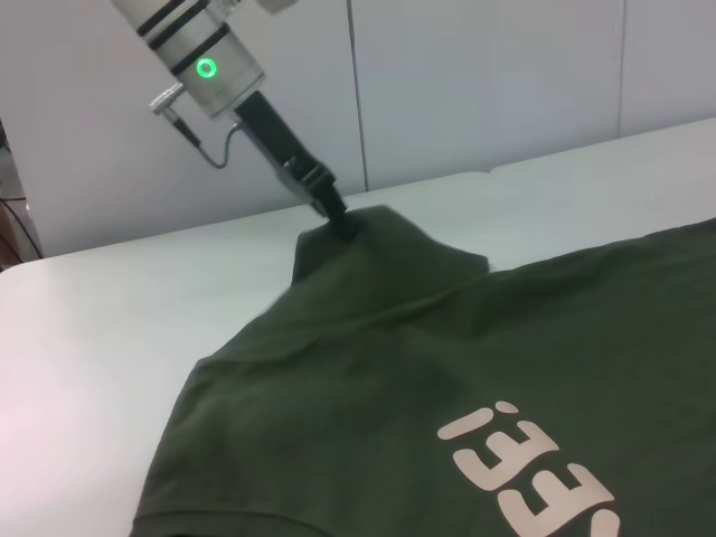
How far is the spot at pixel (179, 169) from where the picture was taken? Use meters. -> Around 0.795 m.
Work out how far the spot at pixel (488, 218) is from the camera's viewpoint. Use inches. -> That's 28.7 in.
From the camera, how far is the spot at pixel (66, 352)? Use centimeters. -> I'd say 55.3 cm.
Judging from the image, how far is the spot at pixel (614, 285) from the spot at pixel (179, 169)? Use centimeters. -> Approximately 50.1 cm.
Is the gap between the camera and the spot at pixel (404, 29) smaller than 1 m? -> yes
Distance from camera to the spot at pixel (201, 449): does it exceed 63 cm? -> no
